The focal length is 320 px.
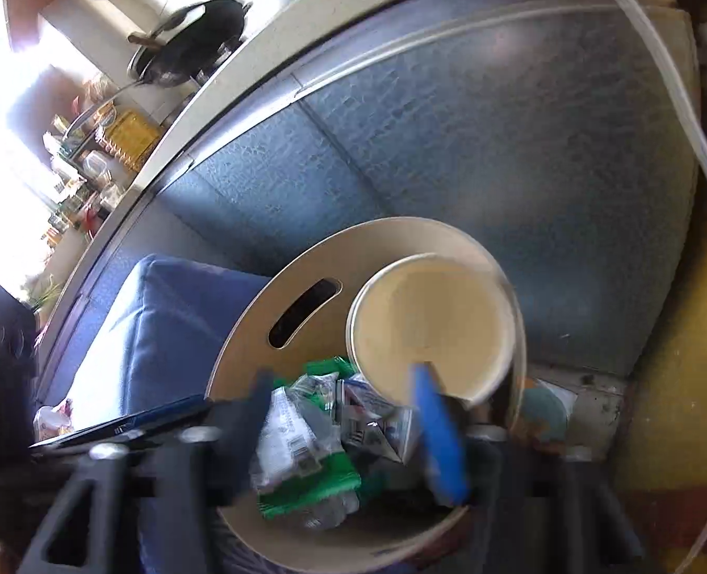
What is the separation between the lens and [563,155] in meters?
0.214

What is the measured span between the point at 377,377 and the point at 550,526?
95mm

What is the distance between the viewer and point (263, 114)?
13.59 inches

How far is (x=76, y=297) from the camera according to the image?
0.671m

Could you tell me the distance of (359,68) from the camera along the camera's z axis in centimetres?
23.8

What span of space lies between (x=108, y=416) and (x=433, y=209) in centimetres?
40.2

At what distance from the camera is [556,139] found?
20.5 cm

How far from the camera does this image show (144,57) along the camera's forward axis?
432 mm

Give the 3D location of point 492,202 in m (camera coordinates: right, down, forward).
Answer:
(0.147, -0.090, 0.309)

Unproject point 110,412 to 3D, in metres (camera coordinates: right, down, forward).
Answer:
(-0.202, 0.104, 0.195)

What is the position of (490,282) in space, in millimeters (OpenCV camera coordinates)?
(59, -2, 129)

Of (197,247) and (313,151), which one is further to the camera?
(197,247)

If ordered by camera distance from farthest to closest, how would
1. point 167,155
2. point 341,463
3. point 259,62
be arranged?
point 167,155, point 259,62, point 341,463

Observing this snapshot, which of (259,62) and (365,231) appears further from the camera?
(259,62)

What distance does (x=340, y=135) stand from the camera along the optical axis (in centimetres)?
32.9

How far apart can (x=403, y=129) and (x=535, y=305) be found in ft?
1.046

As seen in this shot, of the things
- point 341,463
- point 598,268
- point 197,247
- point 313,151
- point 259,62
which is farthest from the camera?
point 197,247

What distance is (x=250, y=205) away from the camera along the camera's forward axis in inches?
23.24

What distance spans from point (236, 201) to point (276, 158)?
0.220m

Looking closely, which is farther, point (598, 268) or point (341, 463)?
point (598, 268)

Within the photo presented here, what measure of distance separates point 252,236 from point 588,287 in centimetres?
67.6

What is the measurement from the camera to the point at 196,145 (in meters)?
0.467

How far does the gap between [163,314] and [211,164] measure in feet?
1.018
